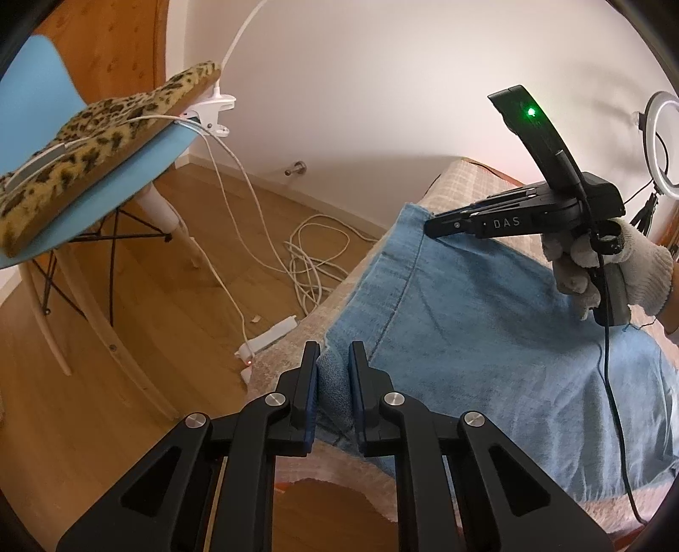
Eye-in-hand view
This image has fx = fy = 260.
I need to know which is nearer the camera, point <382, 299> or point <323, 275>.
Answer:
point <382, 299>
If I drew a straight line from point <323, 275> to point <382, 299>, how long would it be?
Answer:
530 millimeters
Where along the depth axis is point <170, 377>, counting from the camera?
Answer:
470 millimeters
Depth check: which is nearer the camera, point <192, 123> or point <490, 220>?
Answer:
point <490, 220>
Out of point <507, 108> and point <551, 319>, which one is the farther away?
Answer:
point <551, 319>
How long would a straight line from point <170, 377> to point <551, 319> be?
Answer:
660 millimeters
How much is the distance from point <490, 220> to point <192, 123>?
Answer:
400 millimeters
